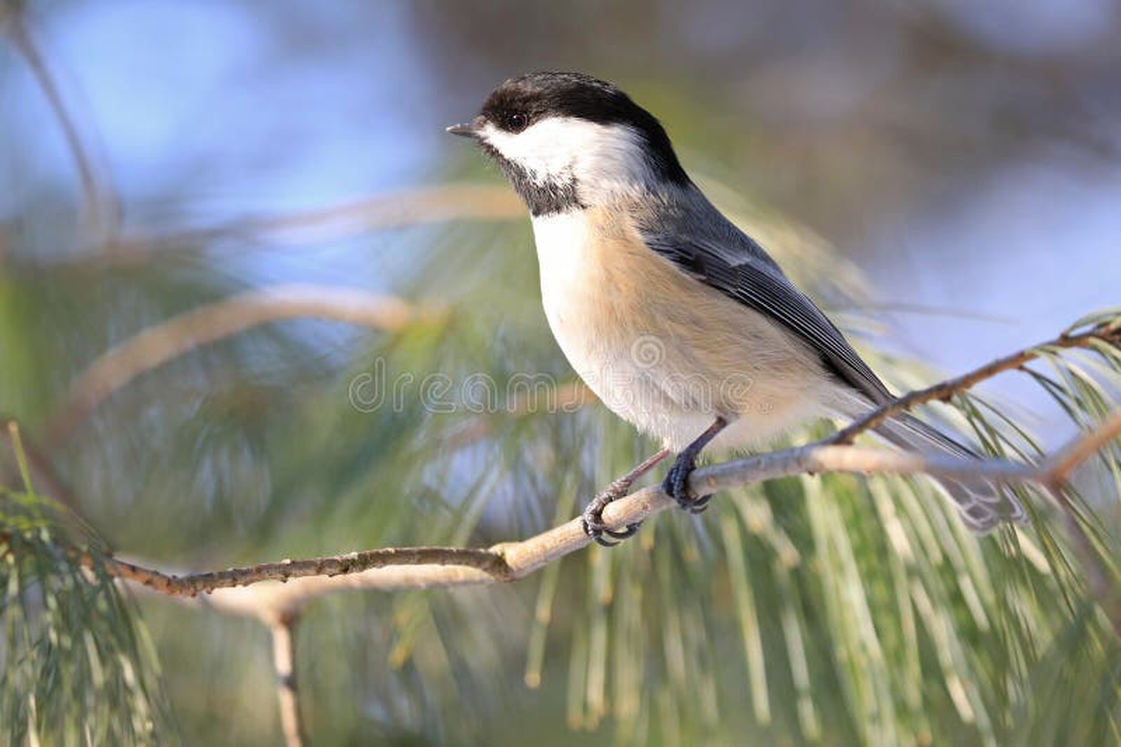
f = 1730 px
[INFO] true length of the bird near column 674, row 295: 11.7 cm
